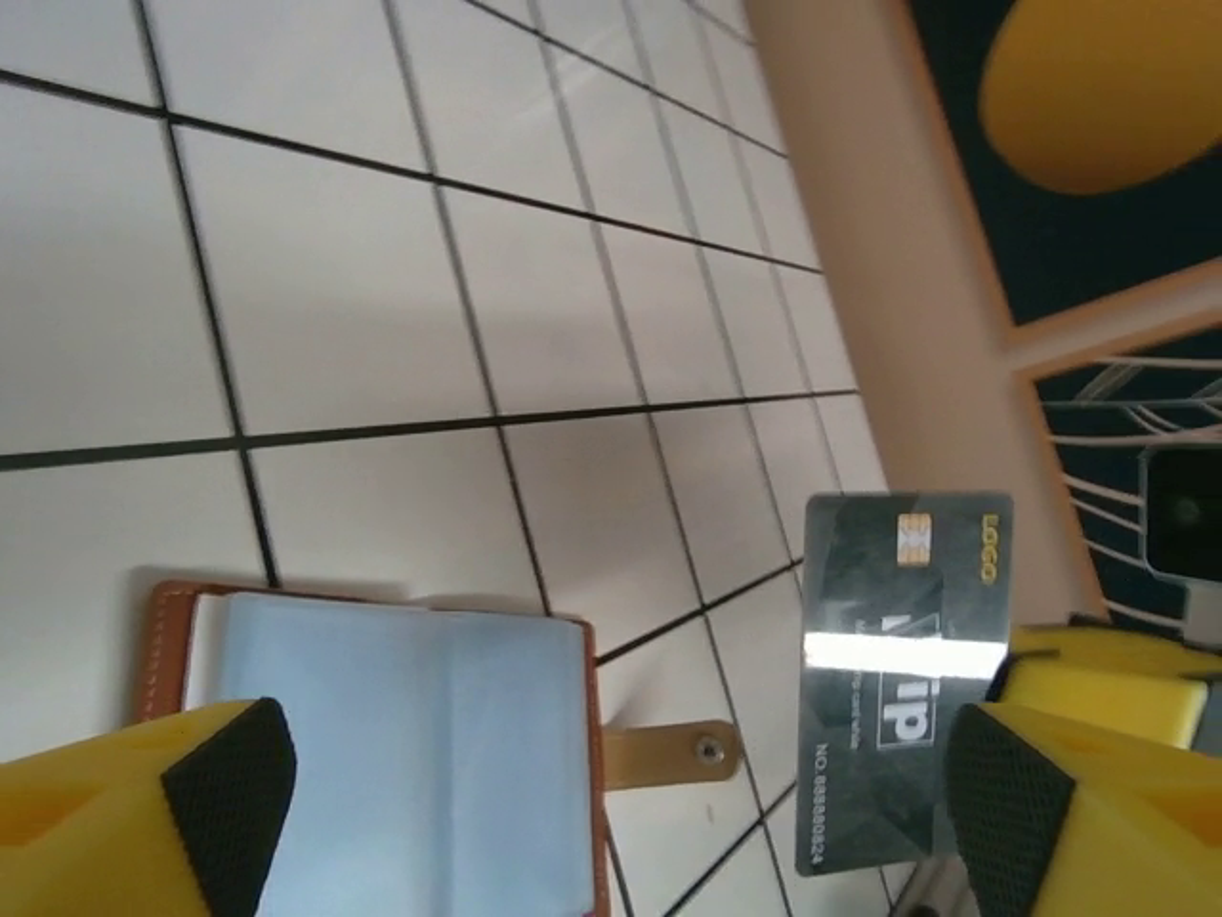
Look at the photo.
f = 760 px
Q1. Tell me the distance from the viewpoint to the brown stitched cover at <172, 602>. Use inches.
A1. 7.3 inches.

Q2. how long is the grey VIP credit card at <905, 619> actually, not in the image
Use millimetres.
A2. 84 millimetres.

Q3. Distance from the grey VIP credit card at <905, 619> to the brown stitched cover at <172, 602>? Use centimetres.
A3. 17.6 centimetres.

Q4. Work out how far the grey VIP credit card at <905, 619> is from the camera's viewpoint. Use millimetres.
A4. 167 millimetres.

